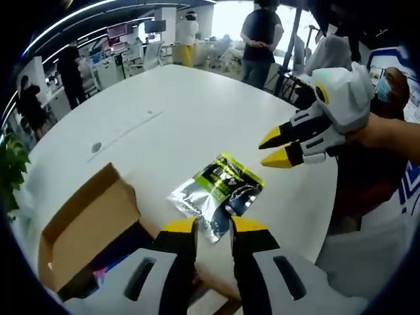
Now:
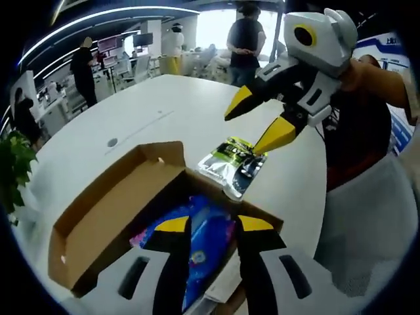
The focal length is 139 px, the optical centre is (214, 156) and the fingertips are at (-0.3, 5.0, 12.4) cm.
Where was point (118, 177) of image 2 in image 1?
[96, 193]
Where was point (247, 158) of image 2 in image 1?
[238, 188]
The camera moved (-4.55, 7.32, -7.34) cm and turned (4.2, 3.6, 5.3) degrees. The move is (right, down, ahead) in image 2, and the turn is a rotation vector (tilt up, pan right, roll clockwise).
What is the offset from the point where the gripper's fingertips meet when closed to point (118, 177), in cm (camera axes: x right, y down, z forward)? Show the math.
Match in image 1: (96, 193)
Lens distortion: too large to triangulate
Estimated depth ≈ 23.6 cm
Right of the camera ≈ -20.1 cm
Down from the camera ≈ 4.4 cm
From the fingertips = (right, down, depth) - fingertips = (-20.1, 4.4, 23.6) - (-0.3, 5.0, 12.4) = (-19.8, -0.6, 11.2) cm
Between the fingers? no
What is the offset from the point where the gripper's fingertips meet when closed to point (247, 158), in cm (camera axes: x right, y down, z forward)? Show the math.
Match in image 1: (238, 188)
Lens distortion: small
Without the rotation = (238, 188) rotated by (-4.2, -3.6, -5.3) degrees = (233, 197)
Shift in y = 197 - 158 = 39 px
Pixels from centre = 197 - 156 = 41 px
Depth = (focal length * move down - pixels from centre * move ahead) / shift = (139 * 7.32 - 41 * (-7.34)) / 39 = (1017.48 - (-300.94)) / 39 = 1318.42 / 39 = 33.8 cm
Right of the camera = (x - centre x) * depth / focal length = (247 - 214) * 33.8 / 139 = 8.0 cm
Down from the camera = (y - centre y) * depth / focal length = (158 - 156) * 33.8 / 139 = 0.5 cm
From the fingertips = (right, down, depth) - fingertips = (8.0, 0.5, 33.8) - (-0.3, 5.0, 12.4) = (8.3, -4.5, 21.4) cm
Between the fingers? no
